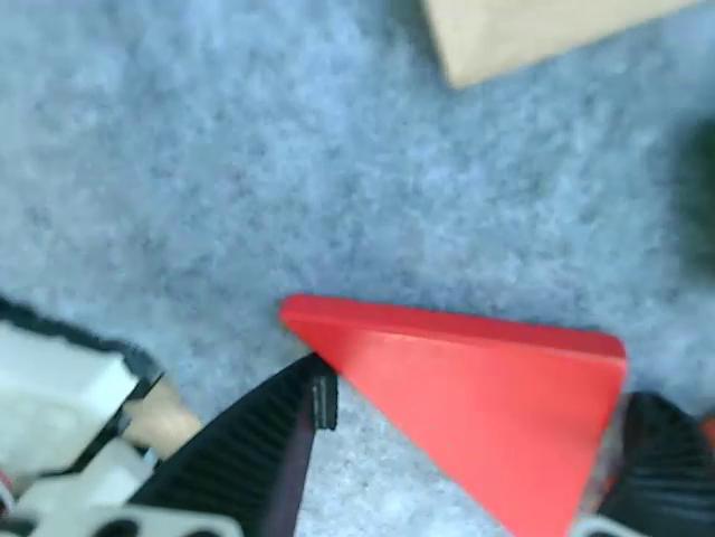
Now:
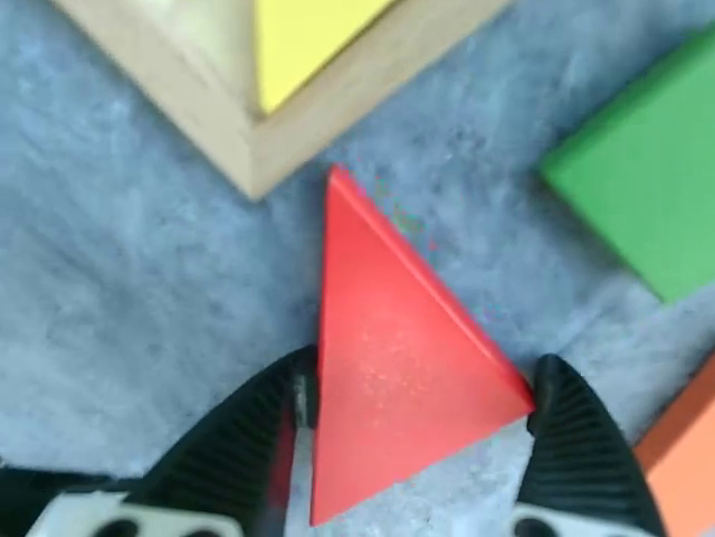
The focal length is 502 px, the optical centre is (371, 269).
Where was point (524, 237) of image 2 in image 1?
[651, 201]
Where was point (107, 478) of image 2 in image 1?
[33, 309]
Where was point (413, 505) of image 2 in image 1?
[362, 460]
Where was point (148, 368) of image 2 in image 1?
[140, 194]
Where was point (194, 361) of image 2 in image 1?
[199, 207]
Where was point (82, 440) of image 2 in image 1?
[22, 253]
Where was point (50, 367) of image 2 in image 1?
[23, 149]
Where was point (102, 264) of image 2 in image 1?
[144, 39]
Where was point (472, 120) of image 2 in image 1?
[673, 32]
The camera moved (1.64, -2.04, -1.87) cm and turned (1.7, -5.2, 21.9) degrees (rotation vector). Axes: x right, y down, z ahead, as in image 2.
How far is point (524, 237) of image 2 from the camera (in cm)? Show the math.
Same point in image 1: (651, 201)
Lens distortion: small
With the camera's turn undone = (651, 201) rotated by (-1.7, 5.2, -21.9) degrees = (665, 100)
Parallax in x = 665 − 524 = 141 px
Pixels from centre = 665 − 371 = 294 px
Depth = (focal length × move right − pixels from centre × move ahead) ÷ parallax = (502 × 1.64 − 294 × (-1.87)) ÷ 141 = (823.28 − (-549.78)) ÷ 141 = 1373.06 ÷ 141 = 9.7 cm
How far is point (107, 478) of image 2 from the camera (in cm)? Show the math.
Same point in image 1: (33, 309)
Lens distortion: small
With the camera's turn undone = (33, 309) rotated by (-1.7, 5.2, -21.9) degrees = (132, 431)
Parallax in y = 431 − 478 = -47 px
Pixels from centre = 431 − 269 = 162 px
Depth = (focal length × move down − pixels from centre × move ahead) ÷ parallax = (502 × (-2.04) − 162 × (-1.87)) ÷ (-47) = (-1024.08 − (-302.94)) ÷ (-47) = -721.14 ÷ (-47) = 15.3 cm
